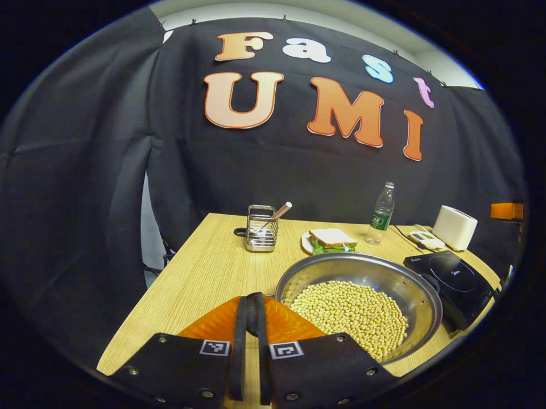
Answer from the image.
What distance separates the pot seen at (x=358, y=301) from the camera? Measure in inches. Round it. Close to 10 inches.
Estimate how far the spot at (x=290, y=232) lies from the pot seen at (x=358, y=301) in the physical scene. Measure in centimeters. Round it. The distance is about 33 centimeters.
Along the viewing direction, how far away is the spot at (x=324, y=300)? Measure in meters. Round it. Looks like 0.26 meters.
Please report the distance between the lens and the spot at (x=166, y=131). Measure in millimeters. Around 605 millimeters.
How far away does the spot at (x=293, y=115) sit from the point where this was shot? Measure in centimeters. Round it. I'd estimate 63 centimeters.
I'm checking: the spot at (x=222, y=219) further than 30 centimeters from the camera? yes
